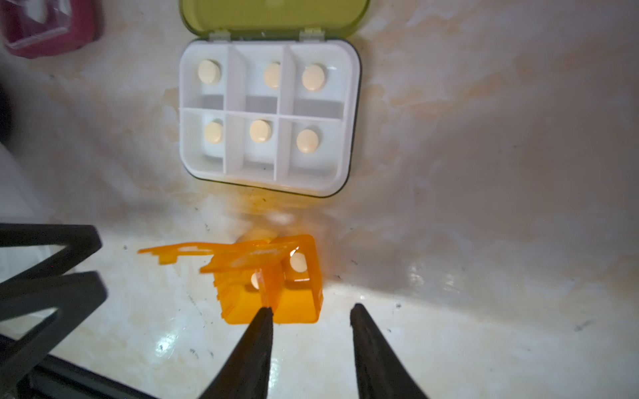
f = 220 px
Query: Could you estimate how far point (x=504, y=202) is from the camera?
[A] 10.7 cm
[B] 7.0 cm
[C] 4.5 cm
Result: A
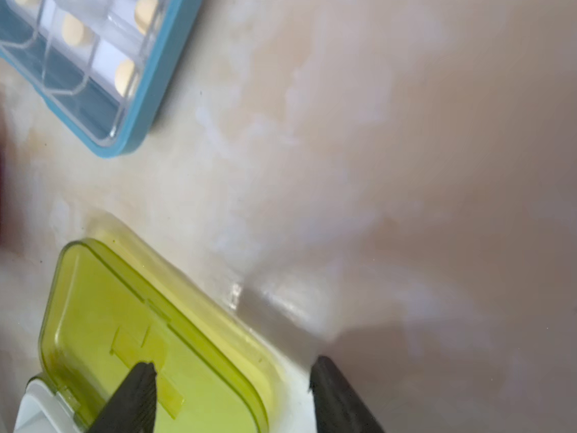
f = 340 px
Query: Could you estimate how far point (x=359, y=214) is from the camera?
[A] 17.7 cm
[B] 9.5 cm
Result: B
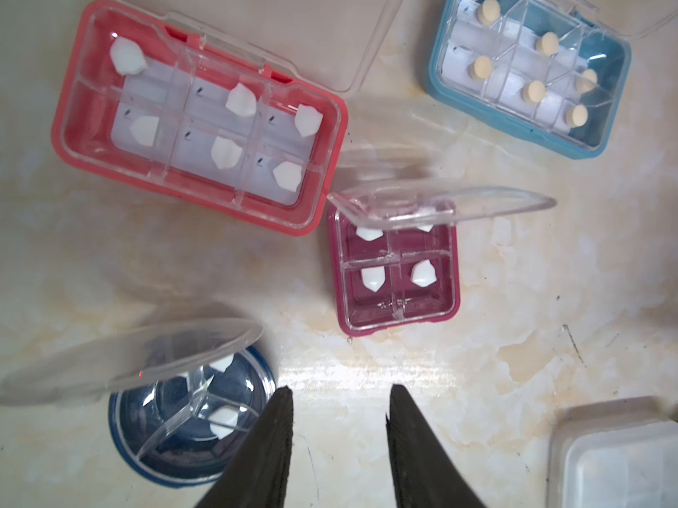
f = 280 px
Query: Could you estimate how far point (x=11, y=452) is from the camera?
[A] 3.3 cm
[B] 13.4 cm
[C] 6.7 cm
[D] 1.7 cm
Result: B
